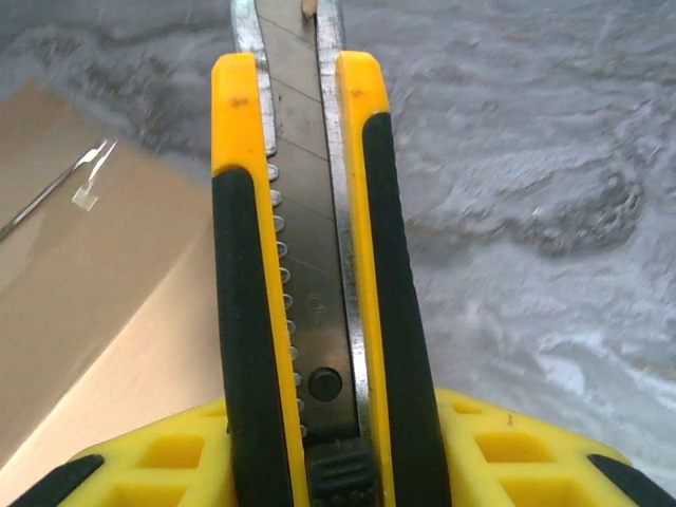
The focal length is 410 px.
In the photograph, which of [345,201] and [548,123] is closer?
[345,201]

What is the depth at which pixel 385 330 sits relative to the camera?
6.7cm

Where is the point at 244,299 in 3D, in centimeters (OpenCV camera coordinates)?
(-1.5, 0.7, 6.4)

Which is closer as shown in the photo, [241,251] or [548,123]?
[241,251]

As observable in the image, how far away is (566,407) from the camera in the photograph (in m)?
0.269

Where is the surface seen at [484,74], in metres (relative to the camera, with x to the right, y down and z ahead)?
(0.137, -0.170, 0.387)

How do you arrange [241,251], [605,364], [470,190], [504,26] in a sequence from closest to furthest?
[241,251]
[605,364]
[470,190]
[504,26]

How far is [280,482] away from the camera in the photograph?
6.2cm

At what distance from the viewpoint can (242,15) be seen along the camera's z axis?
7.6 centimetres

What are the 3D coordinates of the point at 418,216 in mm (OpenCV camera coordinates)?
(64, -31, 333)

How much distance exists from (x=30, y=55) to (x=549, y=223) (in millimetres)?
552

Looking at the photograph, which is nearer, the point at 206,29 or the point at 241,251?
the point at 241,251

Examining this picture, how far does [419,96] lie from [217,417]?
0.368m

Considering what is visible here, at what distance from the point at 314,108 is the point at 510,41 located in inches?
16.08

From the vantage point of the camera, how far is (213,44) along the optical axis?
1.414ft

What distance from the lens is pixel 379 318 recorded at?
67 mm

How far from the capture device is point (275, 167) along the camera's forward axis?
7.7cm

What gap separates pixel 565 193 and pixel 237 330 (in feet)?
1.110

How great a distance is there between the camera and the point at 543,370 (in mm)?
279

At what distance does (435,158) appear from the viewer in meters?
0.353

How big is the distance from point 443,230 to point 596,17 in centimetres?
28.9

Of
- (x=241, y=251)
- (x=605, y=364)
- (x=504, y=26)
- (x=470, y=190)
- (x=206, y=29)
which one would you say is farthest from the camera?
(x=206, y=29)

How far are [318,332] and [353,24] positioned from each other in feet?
1.419
